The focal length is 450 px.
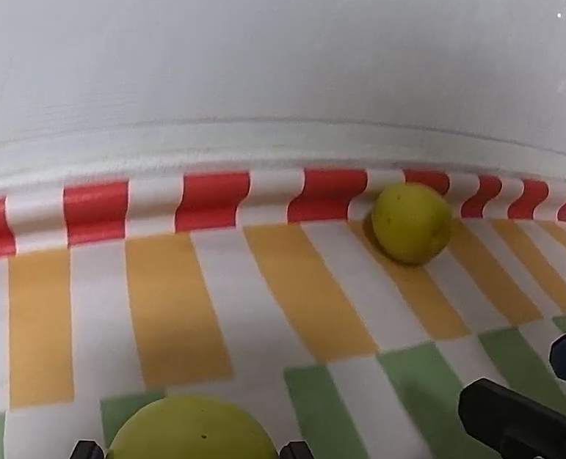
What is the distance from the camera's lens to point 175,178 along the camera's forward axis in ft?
0.788

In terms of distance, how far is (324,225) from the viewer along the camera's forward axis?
11.55 inches

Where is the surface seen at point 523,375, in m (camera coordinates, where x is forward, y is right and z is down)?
(0.213, 0.135, 0.069)

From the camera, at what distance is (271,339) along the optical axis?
0.668ft

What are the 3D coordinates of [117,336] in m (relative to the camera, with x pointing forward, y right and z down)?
(0.189, -0.074, 0.047)

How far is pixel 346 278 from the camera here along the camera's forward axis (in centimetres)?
25.2

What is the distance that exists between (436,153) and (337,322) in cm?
17.5

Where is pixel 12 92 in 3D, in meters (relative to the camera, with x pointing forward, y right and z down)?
(0.202, -0.136, -0.081)

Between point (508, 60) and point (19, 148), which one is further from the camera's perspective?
point (508, 60)

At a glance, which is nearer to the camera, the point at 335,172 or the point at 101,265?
the point at 101,265

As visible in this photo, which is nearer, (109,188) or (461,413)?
(461,413)

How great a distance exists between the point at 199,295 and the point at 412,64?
0.208 meters

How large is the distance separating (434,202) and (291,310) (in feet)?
0.362

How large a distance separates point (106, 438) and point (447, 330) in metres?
0.180

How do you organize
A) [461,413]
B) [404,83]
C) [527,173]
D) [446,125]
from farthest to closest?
1. [527,173]
2. [446,125]
3. [404,83]
4. [461,413]

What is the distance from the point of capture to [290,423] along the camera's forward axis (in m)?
0.167

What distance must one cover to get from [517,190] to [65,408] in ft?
1.188

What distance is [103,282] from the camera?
218 millimetres

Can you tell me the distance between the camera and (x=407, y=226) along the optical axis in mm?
255

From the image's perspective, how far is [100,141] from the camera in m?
0.237

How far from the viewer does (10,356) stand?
168mm

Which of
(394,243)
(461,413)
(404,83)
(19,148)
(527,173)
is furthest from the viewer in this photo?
(527,173)

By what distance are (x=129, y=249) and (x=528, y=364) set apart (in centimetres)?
23.6
